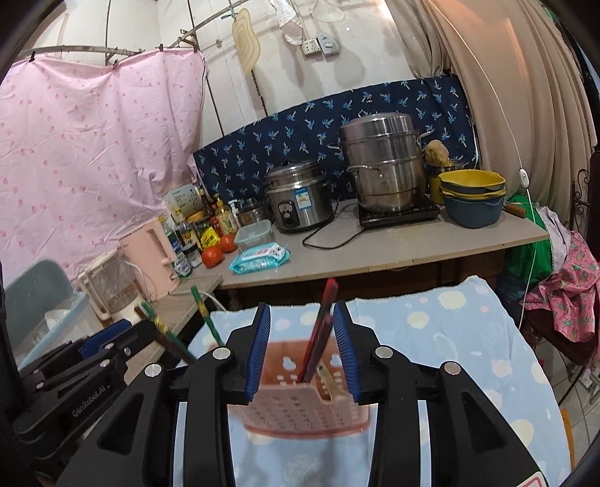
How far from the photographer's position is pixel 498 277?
616 millimetres

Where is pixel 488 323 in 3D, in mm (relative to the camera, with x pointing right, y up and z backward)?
(345, -131, -311)

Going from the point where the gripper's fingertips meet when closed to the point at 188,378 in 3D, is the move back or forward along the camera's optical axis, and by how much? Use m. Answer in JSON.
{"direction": "back", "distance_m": 0.063}

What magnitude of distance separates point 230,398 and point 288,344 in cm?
19.7

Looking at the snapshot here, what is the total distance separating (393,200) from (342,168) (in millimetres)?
425

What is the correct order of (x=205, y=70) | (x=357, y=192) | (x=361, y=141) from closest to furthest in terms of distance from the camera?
(x=361, y=141) → (x=357, y=192) → (x=205, y=70)

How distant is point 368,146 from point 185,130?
97.2cm

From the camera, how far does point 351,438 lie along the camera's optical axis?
0.755 ft

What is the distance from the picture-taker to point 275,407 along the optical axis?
213mm

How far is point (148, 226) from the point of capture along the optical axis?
612 millimetres

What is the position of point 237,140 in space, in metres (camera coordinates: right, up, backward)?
(-0.330, 0.577, -1.071)

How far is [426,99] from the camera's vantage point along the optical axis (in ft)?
2.522

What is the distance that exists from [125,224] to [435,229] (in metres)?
1.140

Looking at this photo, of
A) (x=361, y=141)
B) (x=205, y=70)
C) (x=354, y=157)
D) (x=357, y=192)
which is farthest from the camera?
(x=205, y=70)

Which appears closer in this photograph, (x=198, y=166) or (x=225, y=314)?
(x=225, y=314)

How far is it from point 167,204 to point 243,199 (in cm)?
43.3

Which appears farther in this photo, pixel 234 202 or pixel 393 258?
pixel 234 202

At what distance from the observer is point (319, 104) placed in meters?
0.908

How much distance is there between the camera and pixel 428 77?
0.721m

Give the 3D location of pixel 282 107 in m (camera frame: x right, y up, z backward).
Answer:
(-0.099, 0.756, -1.047)

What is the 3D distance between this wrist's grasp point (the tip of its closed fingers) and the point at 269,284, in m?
0.593

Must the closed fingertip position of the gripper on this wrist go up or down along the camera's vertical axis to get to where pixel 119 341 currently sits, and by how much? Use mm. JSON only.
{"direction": "down", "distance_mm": 25}

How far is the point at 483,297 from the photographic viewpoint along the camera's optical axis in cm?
37.1

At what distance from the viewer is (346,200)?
114.6 cm

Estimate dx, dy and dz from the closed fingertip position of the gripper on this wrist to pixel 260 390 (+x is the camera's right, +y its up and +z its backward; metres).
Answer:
(-0.041, -0.098, -0.067)

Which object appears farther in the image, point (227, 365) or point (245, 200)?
point (245, 200)

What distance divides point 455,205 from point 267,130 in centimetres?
88.6
